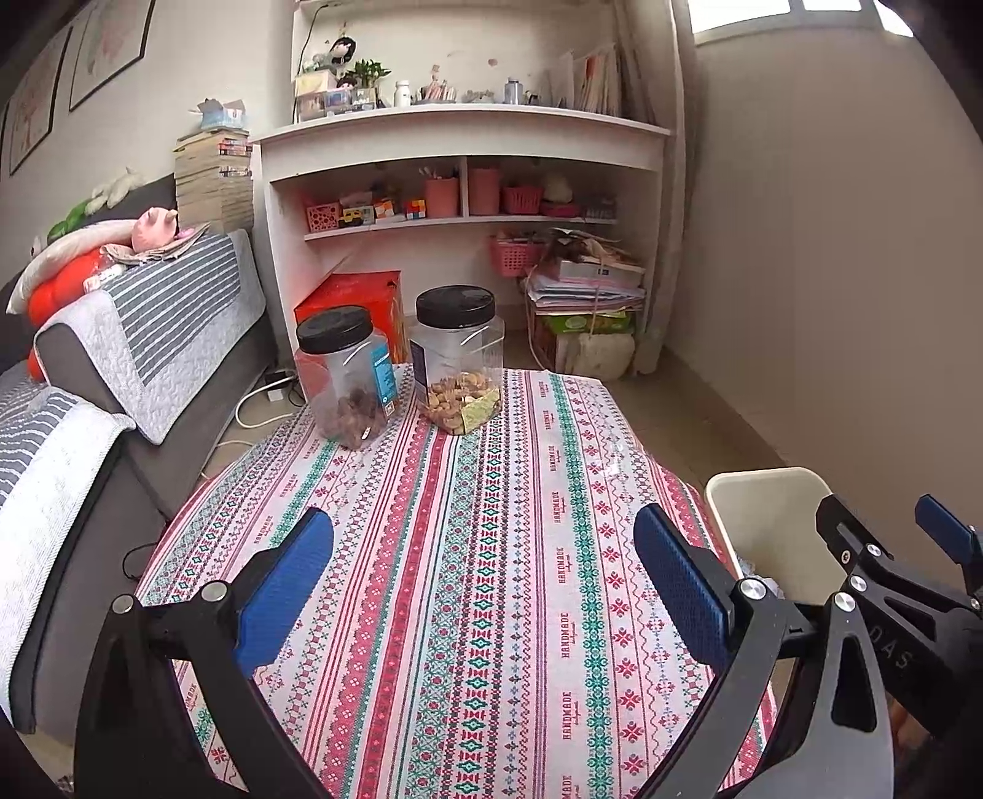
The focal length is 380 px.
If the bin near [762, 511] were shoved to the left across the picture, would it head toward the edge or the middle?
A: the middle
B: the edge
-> A: the middle
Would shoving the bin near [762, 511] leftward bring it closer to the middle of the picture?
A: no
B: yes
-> B: yes
